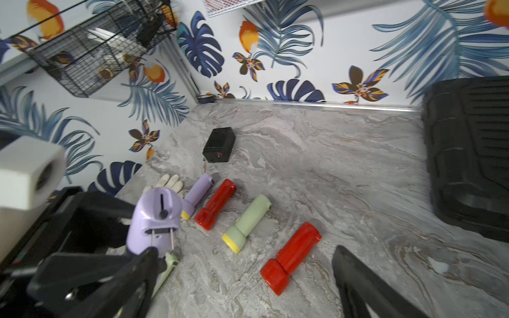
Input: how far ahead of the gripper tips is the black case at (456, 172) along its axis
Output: 16.0 centimeters
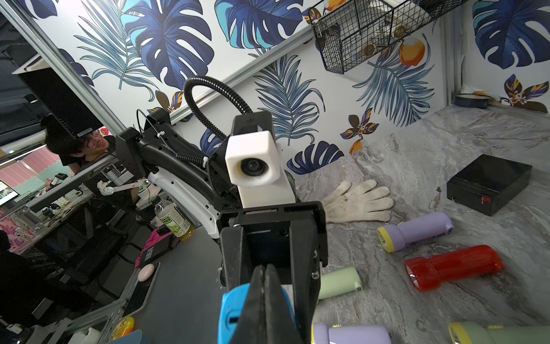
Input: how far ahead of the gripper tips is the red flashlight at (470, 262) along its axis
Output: 14.3 centimeters
